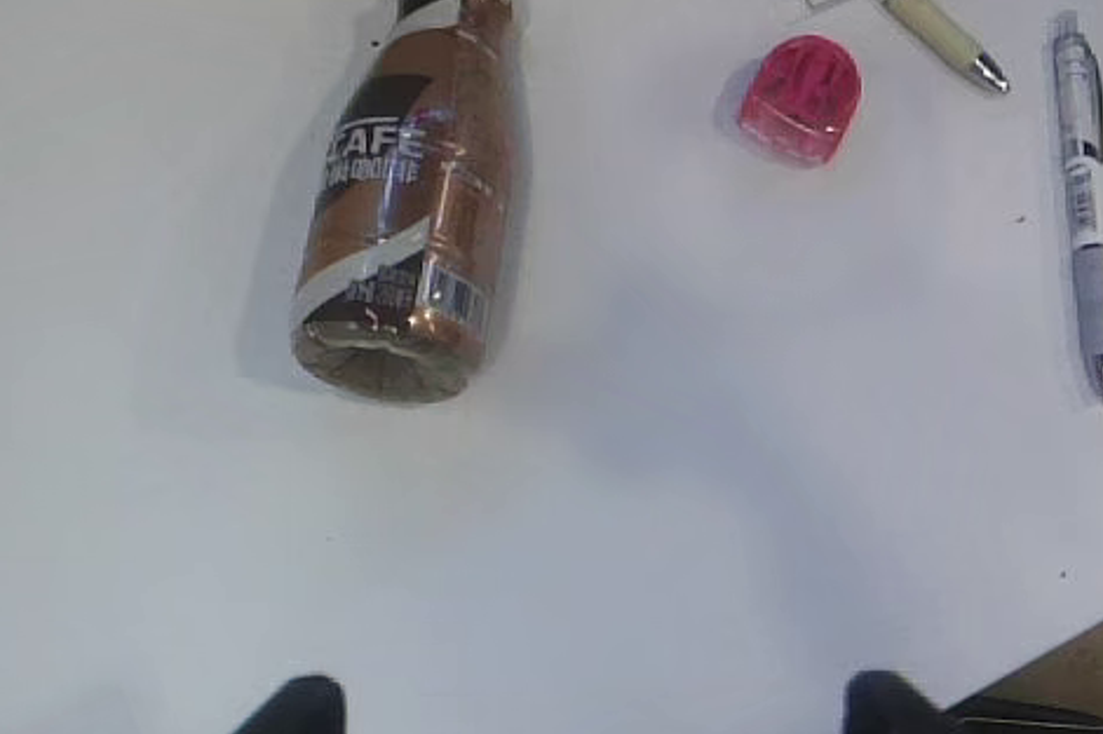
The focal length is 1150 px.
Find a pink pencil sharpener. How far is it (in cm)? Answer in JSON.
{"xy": [801, 102], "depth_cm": 39.6}
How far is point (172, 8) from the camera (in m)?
0.406
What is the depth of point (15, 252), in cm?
37.9
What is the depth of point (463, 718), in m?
0.351
